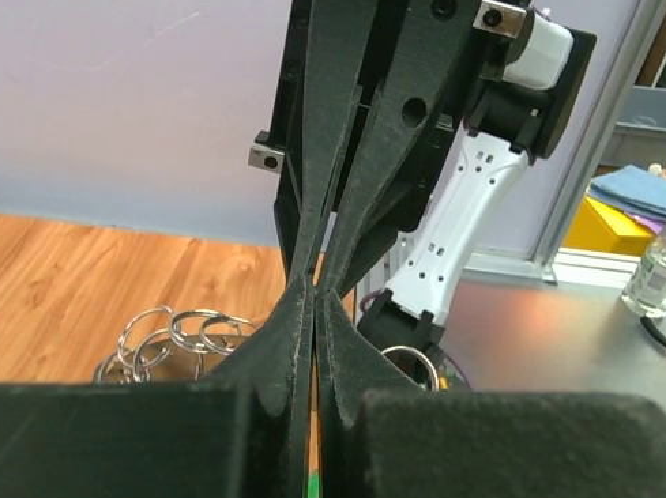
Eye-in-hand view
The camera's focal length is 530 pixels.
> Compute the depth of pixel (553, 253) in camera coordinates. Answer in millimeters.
853
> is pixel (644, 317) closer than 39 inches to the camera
yes
